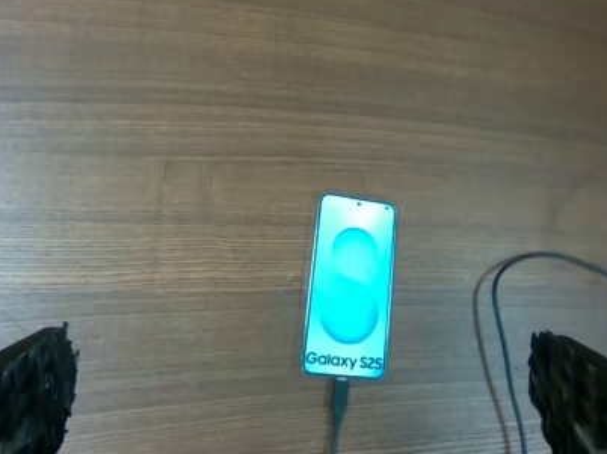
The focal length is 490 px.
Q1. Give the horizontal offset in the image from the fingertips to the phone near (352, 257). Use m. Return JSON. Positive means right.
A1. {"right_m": 0.034}

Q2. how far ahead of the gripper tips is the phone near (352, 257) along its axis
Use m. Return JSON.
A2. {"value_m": 0.271}

